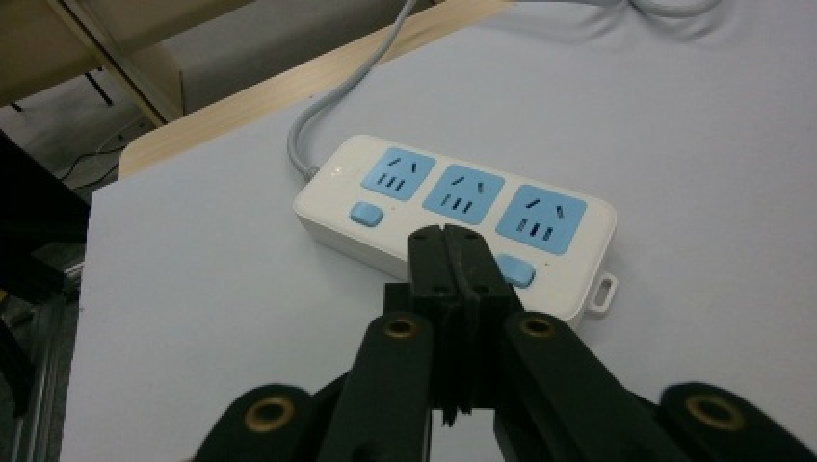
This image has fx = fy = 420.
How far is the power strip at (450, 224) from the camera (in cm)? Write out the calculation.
Real span ≈ 16.4 cm
Edges: (307, 186), (601, 266)
Span in pixels = √((601 − 307)² + (266 − 186)²) = 305 px
Distance = focal length × real span / span in pixels = 420 × 16.4 / 305 = 22.6 cm
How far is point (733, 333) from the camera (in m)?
0.182
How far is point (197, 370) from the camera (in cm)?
22.6
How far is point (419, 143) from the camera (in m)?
0.295
